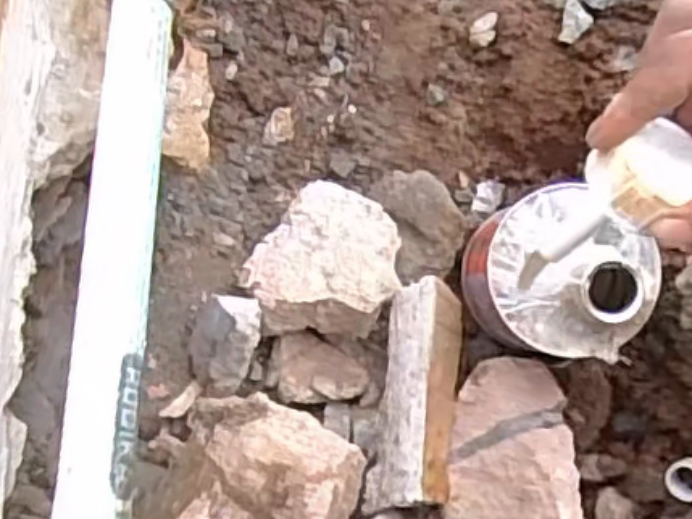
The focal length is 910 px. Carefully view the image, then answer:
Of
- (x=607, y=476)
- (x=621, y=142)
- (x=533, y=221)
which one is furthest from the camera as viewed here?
(x=607, y=476)

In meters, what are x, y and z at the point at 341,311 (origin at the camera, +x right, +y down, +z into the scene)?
(-0.003, 0.033, 0.570)

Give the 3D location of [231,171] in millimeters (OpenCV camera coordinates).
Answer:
(-81, -62, 642)

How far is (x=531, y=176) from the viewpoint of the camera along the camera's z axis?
63.9 centimetres

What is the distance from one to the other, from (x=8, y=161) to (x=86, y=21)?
0.282ft

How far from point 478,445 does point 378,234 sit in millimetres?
146

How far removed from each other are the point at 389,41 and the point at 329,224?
148mm

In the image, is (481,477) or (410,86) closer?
(481,477)

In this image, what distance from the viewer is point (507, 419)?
1.836 feet

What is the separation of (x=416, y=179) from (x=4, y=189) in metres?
0.307

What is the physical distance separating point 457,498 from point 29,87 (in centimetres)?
34.8

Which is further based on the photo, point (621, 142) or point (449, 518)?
point (449, 518)

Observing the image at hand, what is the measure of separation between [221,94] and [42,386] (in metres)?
0.241

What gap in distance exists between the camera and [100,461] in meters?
0.263

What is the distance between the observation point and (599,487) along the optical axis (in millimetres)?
599

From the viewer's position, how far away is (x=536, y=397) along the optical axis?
569 millimetres

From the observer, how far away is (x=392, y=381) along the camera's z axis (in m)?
0.569

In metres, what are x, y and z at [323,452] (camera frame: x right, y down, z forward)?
(-0.014, 0.116, 0.550)

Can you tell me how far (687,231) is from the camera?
331 millimetres

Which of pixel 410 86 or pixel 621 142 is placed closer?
pixel 621 142

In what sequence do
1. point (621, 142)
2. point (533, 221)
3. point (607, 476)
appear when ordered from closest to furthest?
point (621, 142) → point (533, 221) → point (607, 476)

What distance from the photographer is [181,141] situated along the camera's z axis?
442 mm

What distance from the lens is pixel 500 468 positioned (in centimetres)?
55.3
